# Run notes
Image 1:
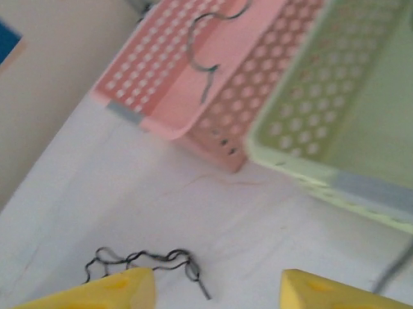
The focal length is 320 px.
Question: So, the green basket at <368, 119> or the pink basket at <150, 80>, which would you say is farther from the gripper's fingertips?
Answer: the pink basket

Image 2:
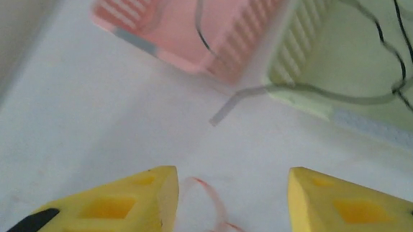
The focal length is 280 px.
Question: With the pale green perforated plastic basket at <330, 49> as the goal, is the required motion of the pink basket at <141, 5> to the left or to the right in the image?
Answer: right

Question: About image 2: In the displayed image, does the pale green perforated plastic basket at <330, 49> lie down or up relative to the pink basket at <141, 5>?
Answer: down

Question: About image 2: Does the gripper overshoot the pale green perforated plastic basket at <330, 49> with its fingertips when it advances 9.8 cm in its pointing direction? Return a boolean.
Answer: false

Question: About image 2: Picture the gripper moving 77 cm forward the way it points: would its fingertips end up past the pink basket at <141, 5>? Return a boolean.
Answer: true

